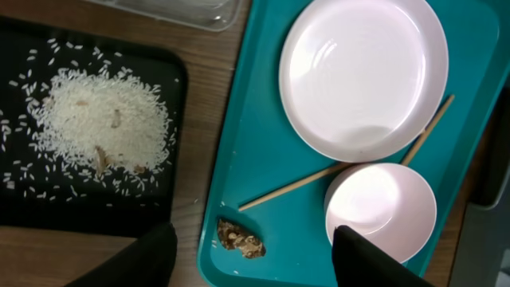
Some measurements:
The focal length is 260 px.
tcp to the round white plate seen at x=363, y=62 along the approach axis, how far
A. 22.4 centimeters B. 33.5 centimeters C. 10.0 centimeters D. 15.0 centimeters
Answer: A
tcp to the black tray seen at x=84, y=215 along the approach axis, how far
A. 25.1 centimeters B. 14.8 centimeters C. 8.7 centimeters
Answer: B
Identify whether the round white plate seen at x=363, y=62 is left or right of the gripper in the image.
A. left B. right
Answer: B
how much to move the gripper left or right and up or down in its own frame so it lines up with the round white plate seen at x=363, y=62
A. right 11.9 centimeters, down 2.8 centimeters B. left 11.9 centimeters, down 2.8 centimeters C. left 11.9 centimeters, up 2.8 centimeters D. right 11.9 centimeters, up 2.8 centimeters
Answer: D
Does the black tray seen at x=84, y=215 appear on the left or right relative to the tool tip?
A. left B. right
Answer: A
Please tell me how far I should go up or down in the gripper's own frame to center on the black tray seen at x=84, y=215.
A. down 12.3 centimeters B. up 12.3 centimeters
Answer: A
